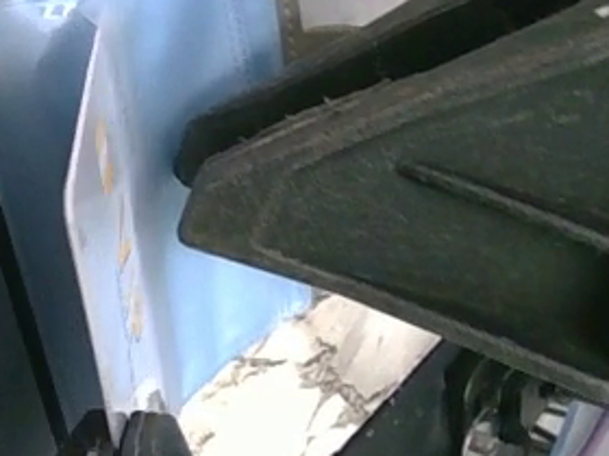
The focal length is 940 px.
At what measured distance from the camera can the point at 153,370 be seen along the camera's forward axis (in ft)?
0.567

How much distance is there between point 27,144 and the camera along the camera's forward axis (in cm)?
13.8

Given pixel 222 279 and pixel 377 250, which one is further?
pixel 222 279

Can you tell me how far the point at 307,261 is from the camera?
15.6 centimetres

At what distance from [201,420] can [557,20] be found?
0.117 meters

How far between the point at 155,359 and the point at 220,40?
0.199 feet

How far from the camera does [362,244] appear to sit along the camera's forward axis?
15.6 cm

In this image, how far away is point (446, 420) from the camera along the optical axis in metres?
0.342

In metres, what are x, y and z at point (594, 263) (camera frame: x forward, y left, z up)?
(0.162, -0.047, -0.006)

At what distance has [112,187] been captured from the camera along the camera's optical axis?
0.490ft

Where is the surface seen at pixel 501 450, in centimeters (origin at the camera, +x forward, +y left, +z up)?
(38.4, -7.7, -8.9)

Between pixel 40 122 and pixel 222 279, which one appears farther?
pixel 222 279

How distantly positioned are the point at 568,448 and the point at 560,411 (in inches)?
1.30

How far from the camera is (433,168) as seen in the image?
0.151 metres

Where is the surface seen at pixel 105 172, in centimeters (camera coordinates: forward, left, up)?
(14.6, 3.1, 0.9)

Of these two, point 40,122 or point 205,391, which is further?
point 205,391

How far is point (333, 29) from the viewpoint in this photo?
211 millimetres

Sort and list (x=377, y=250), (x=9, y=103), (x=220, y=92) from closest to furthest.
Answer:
(x=9, y=103), (x=377, y=250), (x=220, y=92)

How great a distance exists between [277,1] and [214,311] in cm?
6.3

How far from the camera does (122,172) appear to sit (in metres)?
0.157

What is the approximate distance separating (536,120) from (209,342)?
81 mm

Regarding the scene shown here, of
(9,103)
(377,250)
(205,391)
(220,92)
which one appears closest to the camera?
(9,103)

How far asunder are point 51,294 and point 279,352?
0.100 m
